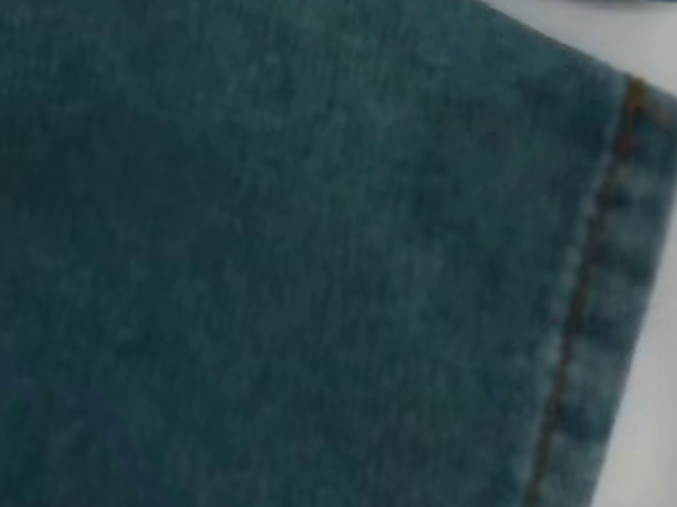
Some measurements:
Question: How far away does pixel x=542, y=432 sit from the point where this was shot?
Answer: 0.239 metres

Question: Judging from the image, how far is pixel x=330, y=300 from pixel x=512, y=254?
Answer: 0.038 metres

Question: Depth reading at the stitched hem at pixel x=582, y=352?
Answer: 0.245 metres

